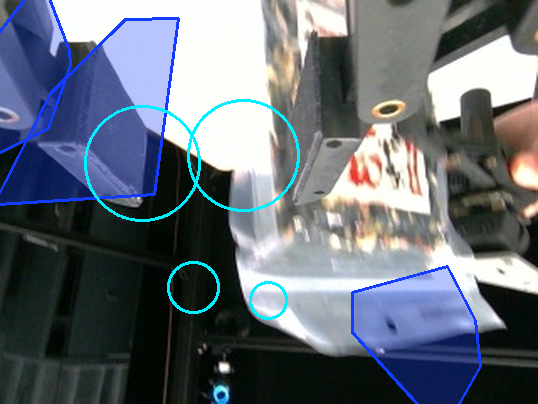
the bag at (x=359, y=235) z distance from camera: 19.8cm
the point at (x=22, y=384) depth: 180.9cm
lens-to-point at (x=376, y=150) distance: 21.9cm
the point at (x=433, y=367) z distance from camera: 109.8cm
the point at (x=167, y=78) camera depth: 51.2cm
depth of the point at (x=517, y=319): 102.3cm
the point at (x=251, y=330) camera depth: 145.3cm
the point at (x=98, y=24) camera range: 42.3cm
